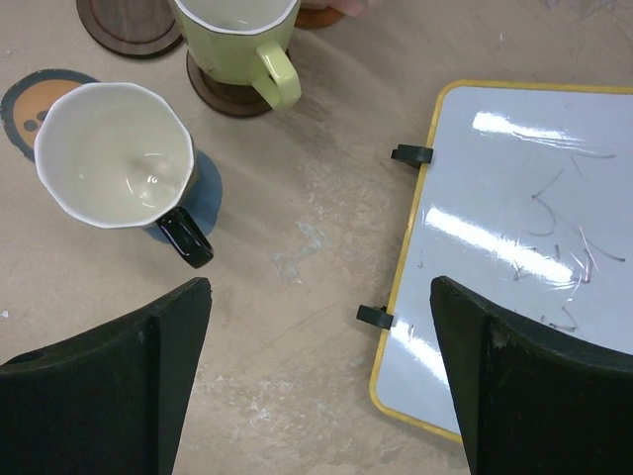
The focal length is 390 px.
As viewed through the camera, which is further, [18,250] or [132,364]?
[18,250]

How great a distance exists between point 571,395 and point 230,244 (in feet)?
0.995

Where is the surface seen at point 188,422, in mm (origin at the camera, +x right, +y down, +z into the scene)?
(-117, 156, 334)

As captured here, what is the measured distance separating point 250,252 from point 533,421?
0.289 metres

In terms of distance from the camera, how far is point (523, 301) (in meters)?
0.303

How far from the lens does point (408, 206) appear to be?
14.64 inches

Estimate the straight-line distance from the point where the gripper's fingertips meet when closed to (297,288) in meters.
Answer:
0.205

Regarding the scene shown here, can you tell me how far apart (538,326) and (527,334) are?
1.0 centimetres

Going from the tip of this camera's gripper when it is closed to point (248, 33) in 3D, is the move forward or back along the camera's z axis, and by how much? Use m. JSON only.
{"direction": "forward", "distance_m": 0.078}

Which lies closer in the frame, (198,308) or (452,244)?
(198,308)

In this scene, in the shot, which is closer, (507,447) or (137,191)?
(507,447)

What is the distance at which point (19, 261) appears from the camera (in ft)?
1.018

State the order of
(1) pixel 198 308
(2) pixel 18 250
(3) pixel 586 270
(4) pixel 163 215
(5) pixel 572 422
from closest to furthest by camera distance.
1. (5) pixel 572 422
2. (1) pixel 198 308
3. (4) pixel 163 215
4. (3) pixel 586 270
5. (2) pixel 18 250

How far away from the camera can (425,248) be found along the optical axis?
1.105 ft

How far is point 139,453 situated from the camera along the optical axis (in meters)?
0.093

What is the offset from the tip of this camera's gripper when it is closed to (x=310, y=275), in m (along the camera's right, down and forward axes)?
(-0.011, 0.014, 0.205)

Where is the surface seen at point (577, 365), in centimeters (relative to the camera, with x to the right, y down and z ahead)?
(4.3, 2.1, 6.5)

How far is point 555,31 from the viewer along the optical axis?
403 millimetres

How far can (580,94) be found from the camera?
0.306 m

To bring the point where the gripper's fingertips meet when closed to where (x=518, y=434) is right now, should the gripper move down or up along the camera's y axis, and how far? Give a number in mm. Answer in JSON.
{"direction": "down", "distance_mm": 26}

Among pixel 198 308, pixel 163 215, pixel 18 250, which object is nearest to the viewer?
pixel 198 308

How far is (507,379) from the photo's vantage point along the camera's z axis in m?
0.088

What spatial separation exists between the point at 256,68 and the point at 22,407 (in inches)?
10.23

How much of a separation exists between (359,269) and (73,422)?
0.305 m

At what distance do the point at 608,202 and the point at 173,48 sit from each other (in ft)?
1.224

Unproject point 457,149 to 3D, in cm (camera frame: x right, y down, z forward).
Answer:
(11.7, -8.1, 33.7)

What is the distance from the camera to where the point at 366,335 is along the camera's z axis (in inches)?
14.33
